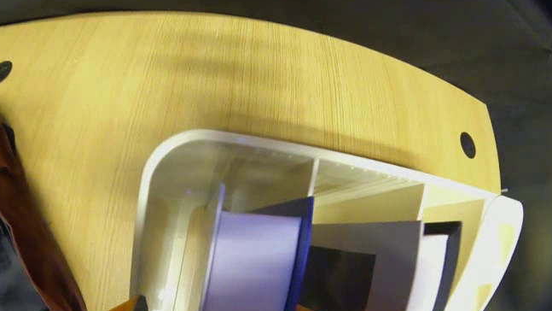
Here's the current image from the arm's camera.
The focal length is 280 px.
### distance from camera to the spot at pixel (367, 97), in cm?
41.8 cm.

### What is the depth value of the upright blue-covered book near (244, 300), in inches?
3.5 in.

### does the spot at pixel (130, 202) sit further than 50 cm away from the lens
No.

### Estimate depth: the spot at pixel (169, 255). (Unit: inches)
11.1 in.

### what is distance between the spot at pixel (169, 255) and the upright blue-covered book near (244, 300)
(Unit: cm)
23.6 cm.

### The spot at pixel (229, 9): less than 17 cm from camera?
No.

